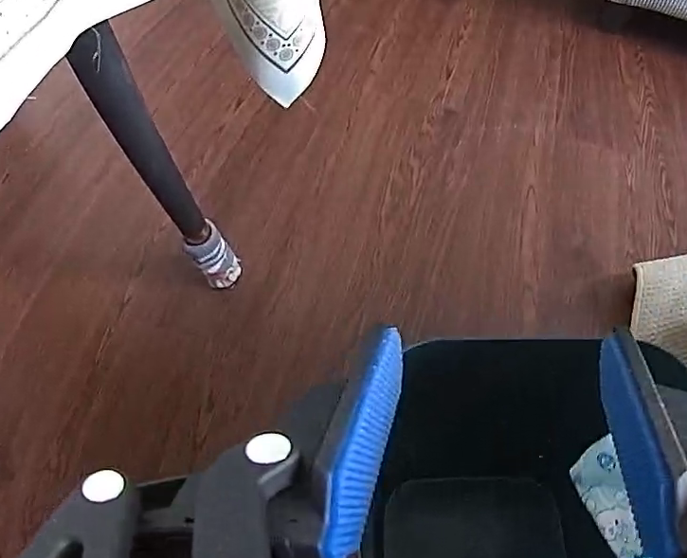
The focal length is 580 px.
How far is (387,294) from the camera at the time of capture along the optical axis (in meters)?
0.708

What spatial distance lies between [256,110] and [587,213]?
0.529 metres

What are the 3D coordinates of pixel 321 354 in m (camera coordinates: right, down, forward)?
(-0.027, 0.086, 0.664)

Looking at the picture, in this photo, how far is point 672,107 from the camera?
91.5 cm

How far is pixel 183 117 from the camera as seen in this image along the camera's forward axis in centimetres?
87.6

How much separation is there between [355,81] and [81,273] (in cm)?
53.0

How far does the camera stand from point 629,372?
94 millimetres

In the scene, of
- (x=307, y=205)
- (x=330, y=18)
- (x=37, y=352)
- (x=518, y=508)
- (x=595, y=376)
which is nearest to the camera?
(x=595, y=376)

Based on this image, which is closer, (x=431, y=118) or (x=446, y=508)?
(x=446, y=508)

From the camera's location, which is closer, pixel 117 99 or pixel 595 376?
pixel 595 376

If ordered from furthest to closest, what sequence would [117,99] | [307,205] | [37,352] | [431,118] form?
1. [431,118]
2. [307,205]
3. [37,352]
4. [117,99]

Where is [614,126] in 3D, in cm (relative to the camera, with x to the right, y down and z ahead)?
(45.1, -25.4, 87.8)

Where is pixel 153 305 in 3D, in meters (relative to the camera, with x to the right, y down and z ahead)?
(-0.236, 0.038, 0.695)

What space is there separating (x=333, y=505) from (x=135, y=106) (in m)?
0.459

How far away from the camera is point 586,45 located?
1.013 meters

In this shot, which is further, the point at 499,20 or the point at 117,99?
the point at 499,20

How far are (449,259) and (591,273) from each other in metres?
0.191

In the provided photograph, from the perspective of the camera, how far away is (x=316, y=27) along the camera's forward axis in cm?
42.4

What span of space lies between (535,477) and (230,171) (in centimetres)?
56.1

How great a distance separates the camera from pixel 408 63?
37.69 inches

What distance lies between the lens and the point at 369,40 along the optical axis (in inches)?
39.18

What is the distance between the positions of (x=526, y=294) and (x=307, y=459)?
662 mm

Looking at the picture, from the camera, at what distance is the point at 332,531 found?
2.95 inches
